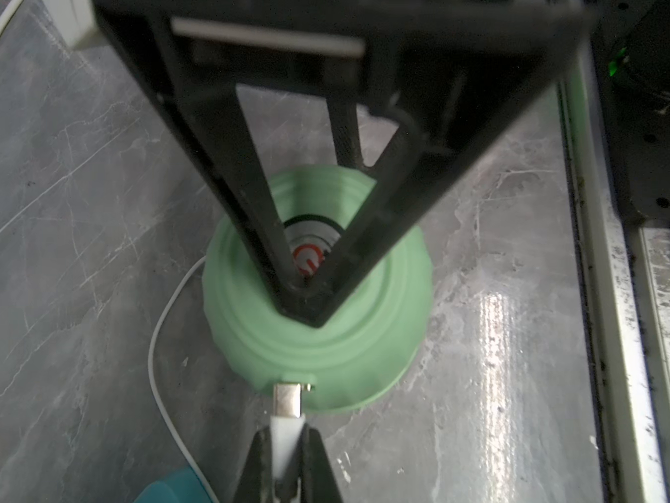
(1) Is point (89, 212) farther from the camera than point (346, 498)?
1) Yes
2) No
Solution: 1)
(2) What's the depth to point (628, 425)?
1) 36.3 centimetres
2) 18.5 centimetres
Solution: 2)
(3) Which is the more faraway one, point (630, 156) or point (105, 132)?
1) point (105, 132)
2) point (630, 156)
Solution: 1)
(4) How far do you reckon point (346, 498) is from point (630, 156)?
1) 8.5 centimetres
2) 17.1 centimetres
3) 24.4 centimetres
4) 12.1 centimetres
Solution: 3)
(5) Estimate how far from the lens point (560, 162) is.
1) 38.5 centimetres
2) 23.7 centimetres
Solution: 2)
(6) What's the z-distance of point (585, 101) from the camera?
1) 8.8 centimetres
2) 24.5 centimetres
3) 40.9 centimetres
4) 14.6 centimetres
Solution: 2)
